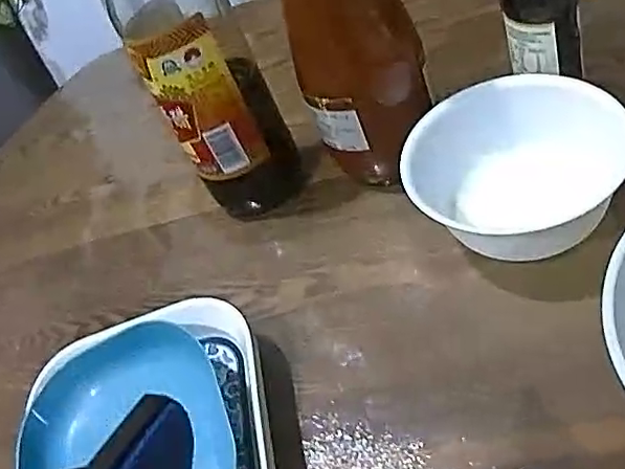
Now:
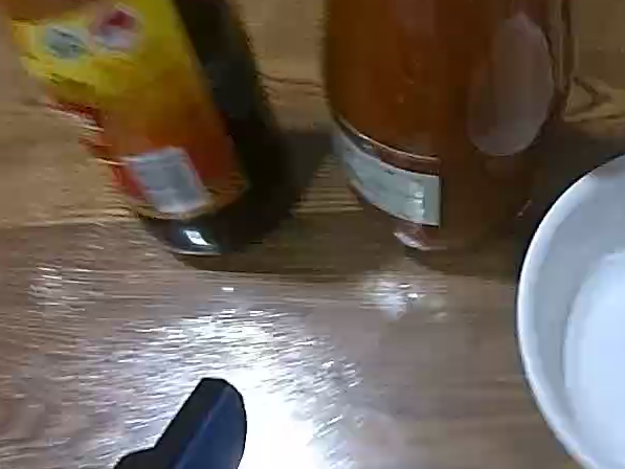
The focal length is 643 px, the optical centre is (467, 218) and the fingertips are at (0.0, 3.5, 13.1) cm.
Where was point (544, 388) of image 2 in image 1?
[432, 210]
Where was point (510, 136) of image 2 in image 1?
[392, 93]
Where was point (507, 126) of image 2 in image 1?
[385, 81]
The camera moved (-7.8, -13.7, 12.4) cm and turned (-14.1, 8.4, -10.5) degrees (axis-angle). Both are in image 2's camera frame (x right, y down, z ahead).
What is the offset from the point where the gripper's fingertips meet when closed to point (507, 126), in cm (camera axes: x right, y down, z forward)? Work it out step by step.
Same point in image 1: (385, 81)
Lens distortion: small
Corrected for the turn = (385, 81) rotated by (14.1, -8.4, 10.5) degrees = (320, -128)
Disparity in y = -128 - 126 = -254 px
Pixels from centre = -128 - 218 = -346 px
Depth = (focal length × move down - pixels from centre × move ahead) / disparity = (643 × (-13.7) - (-346) × 12.4) / (-254) = (-8809.1 - (-4290.4)) / (-254) = -4518.7 / (-254) = 17.8 cm
Right of the camera = (x - centre x) × depth / focal length = (507 - 467) × 17.8 / 643 = 1.1 cm
Down from the camera = (y - centre y) × depth / focal length = (126 - 218) × 17.8 / 643 = -2.5 cm
Offset = (right, down, depth) - fingertips = (1.1, -2.5, 17.8) - (0.0, 3.5, 13.1) = (1.1, -6.0, 4.7) cm
If I closed now, would that point be between the fingertips? no
